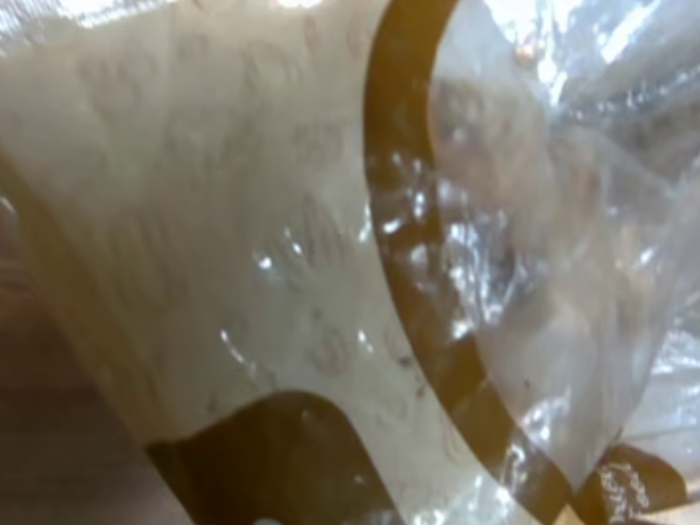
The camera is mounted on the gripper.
The spot at x=60, y=389 has a depth from the camera of 0.369m.
The image puts the spot at x=10, y=270 at a depth of 0.368m.
From the lens, the spot at x=18, y=415 is about 0.361m away.
From the spot at x=18, y=415 to the spot at x=60, y=389 it is 0.026m.
The camera sees the spot at x=155, y=504 at a depth of 0.378m.
